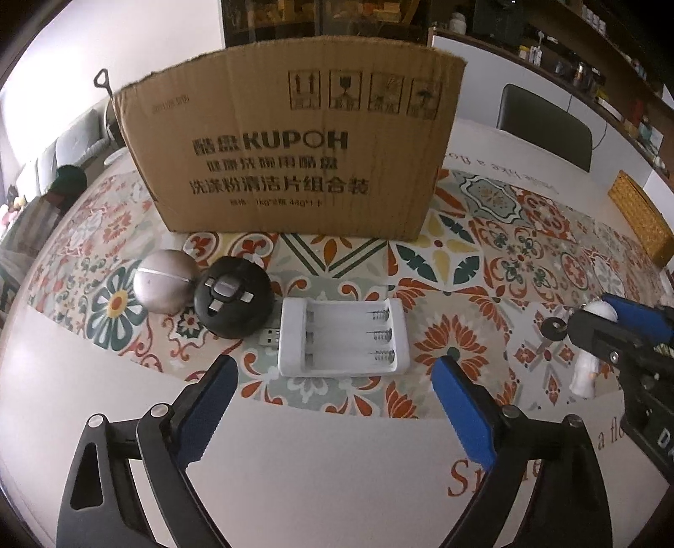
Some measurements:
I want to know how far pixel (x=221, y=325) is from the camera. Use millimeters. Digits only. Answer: 141
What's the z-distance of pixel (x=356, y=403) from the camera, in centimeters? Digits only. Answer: 13.7
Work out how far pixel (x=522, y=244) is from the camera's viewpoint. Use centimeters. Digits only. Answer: 21.2
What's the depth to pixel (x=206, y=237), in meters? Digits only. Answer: 0.211
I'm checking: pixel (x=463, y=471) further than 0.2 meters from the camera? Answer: No.
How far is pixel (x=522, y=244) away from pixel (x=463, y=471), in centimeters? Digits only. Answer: 21.7
